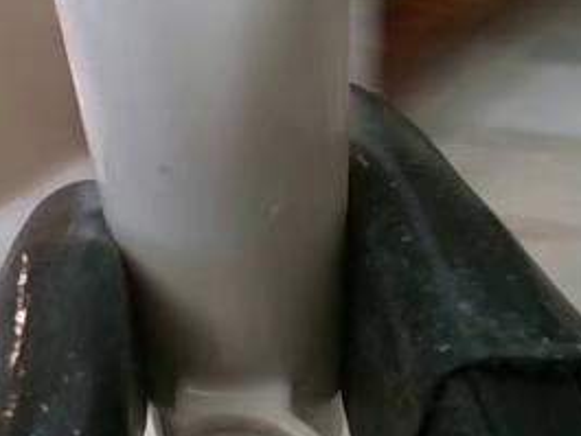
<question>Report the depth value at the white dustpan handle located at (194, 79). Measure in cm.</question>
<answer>Approx. 6.3 cm</answer>
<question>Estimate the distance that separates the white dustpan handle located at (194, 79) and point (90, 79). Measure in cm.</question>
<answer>Approx. 1.0 cm</answer>
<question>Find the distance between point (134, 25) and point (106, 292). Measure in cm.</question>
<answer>Approx. 2.0 cm</answer>
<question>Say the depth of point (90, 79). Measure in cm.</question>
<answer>Approx. 6.8 cm</answer>
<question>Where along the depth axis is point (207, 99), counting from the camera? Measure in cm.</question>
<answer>Approx. 6.4 cm</answer>
